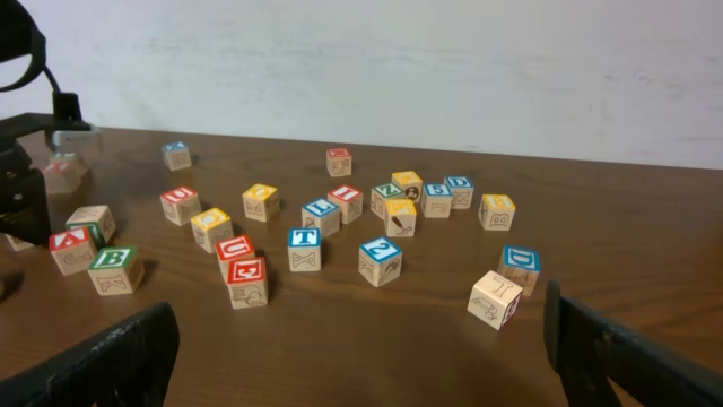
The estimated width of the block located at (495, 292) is 4 centimetres.
